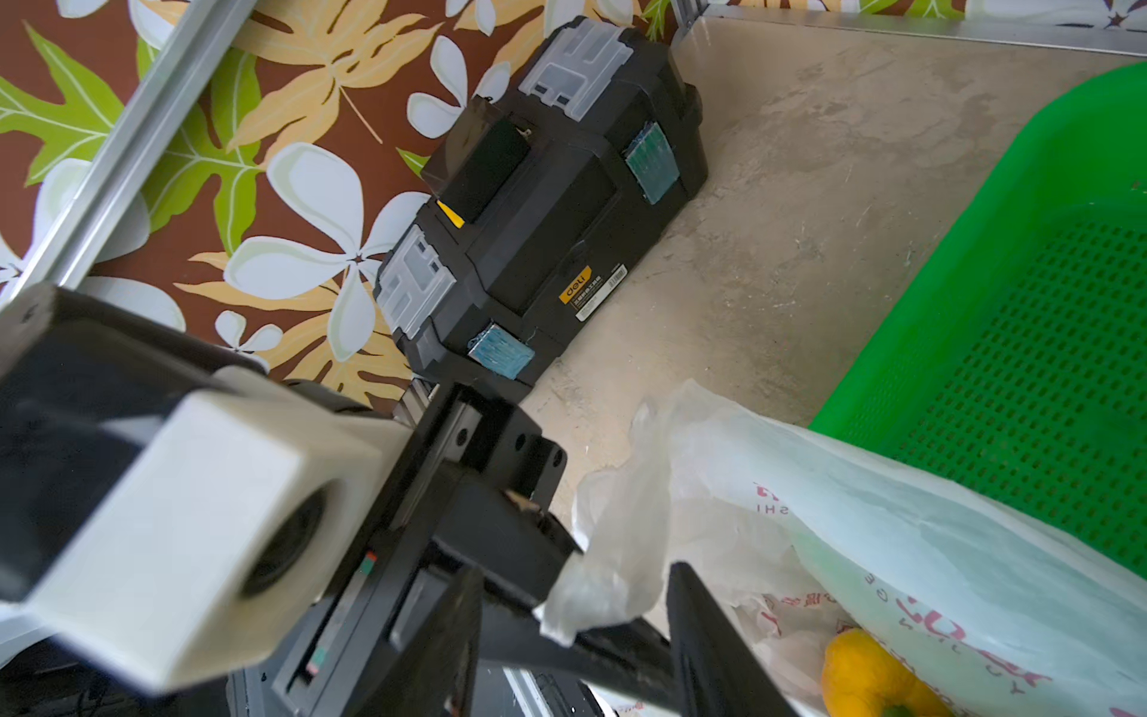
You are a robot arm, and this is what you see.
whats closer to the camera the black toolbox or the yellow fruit Going with the yellow fruit.
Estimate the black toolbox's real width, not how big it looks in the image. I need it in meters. My estimate is 0.250 meters.
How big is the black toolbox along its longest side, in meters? around 0.387 meters
